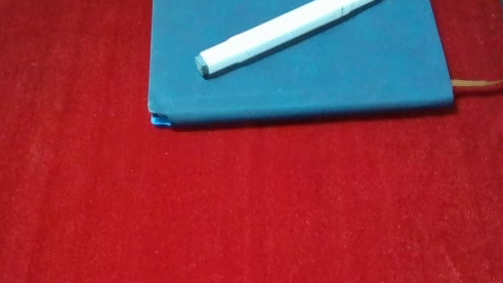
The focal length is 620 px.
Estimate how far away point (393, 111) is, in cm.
43.3
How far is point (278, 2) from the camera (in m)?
0.479
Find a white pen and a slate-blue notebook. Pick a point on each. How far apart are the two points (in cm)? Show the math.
White pen: at (334, 5), depth ≈ 45.5 cm
Slate-blue notebook: at (378, 61), depth ≈ 44.4 cm
Difference across the image ≈ 5.2 cm
Depth difference = 45.5 - 44.4 = 1.1 cm
Straight-line distance = √(difference across the image² + depth difference²) = √(5.2² + 1.1²) = 5.3 cm
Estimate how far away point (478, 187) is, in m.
0.401
